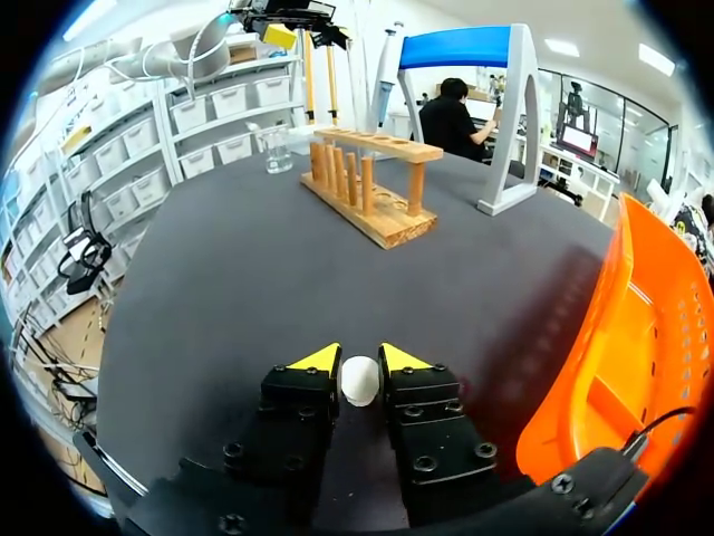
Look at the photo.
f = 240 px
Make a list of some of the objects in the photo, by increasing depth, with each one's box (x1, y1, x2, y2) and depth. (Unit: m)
- wooden test tube rack: [301, 128, 443, 249], 0.227 m
- glass beaker: [262, 127, 293, 174], 0.431 m
- white storage bin: [171, 96, 208, 133], 1.135 m
- white storage bin: [211, 84, 247, 118], 1.261 m
- white metal shelf: [173, 102, 303, 143], 1.278 m
- white storage bin: [180, 146, 214, 179], 1.386 m
- white storage bin: [254, 76, 290, 107], 1.403 m
- white storage bin: [215, 134, 252, 164], 1.480 m

